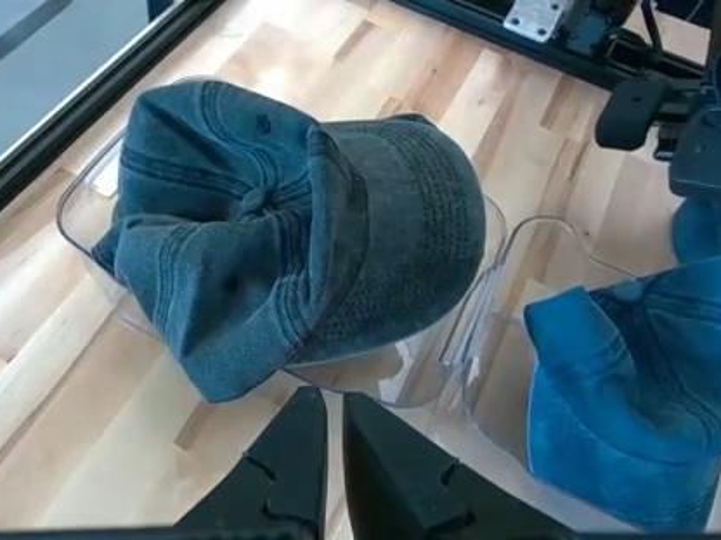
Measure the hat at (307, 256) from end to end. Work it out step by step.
Real size ≈ 20.2 cm
Opposite edges: (112, 224), (470, 284)
Size in pixels = sqrt((470 - 112)^2 + (284 - 224)^2) = 363 px
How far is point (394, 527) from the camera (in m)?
0.072
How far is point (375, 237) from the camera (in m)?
0.295
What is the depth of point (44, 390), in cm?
38.6
